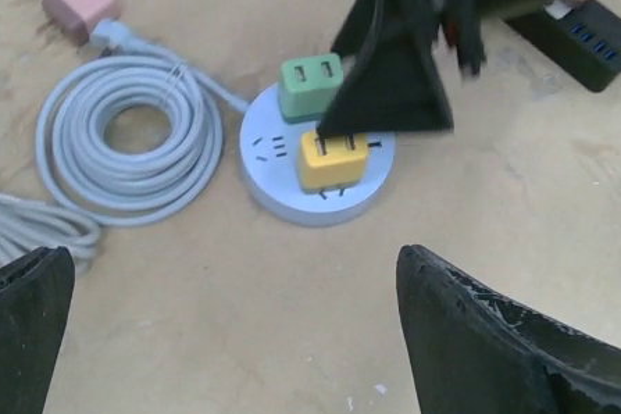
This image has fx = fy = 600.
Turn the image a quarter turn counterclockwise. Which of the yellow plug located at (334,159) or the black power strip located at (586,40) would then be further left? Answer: the black power strip
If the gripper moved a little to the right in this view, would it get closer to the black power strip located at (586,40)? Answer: yes
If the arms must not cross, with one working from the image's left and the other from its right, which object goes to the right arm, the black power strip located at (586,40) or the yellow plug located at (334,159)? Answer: the black power strip
